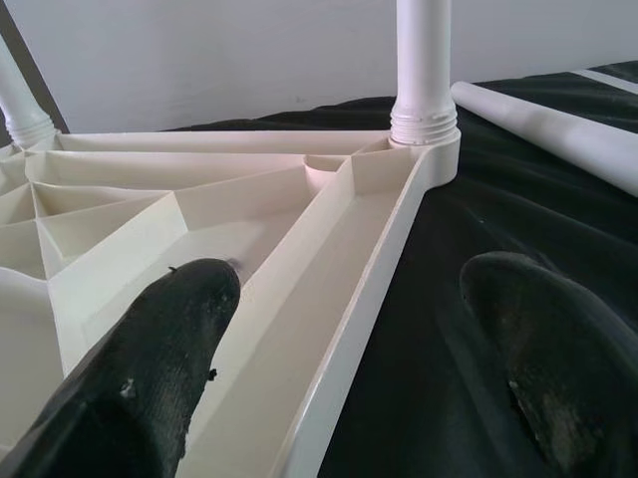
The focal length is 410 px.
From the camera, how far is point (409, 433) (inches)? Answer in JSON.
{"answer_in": 5.8}
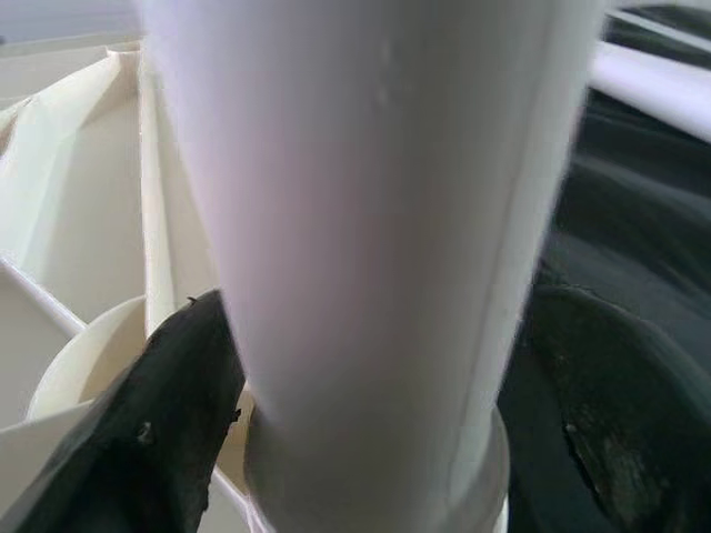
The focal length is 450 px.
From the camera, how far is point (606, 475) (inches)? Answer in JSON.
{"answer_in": 2.7}
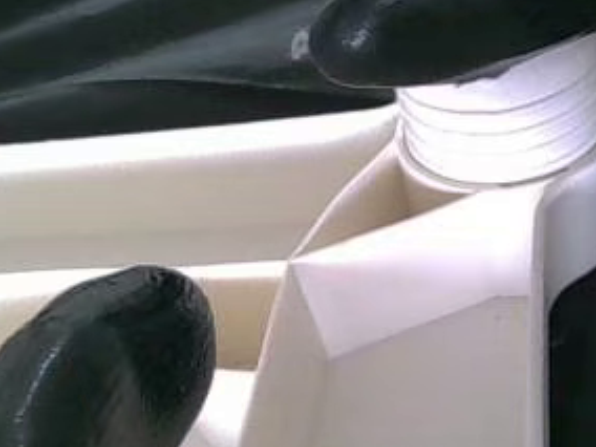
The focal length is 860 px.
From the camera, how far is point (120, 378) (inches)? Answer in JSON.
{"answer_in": 3.0}
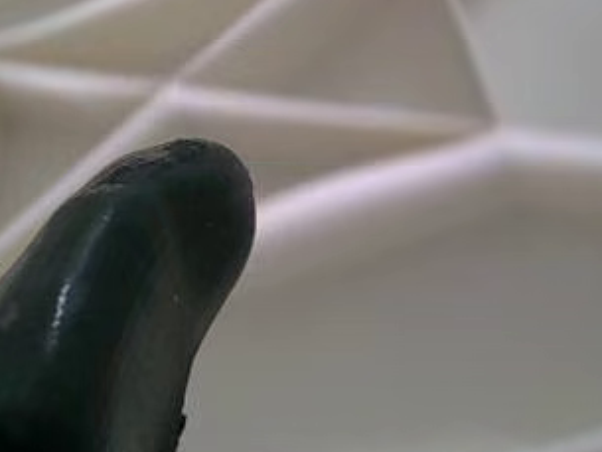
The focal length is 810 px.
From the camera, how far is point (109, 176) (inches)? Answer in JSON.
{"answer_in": 3.3}
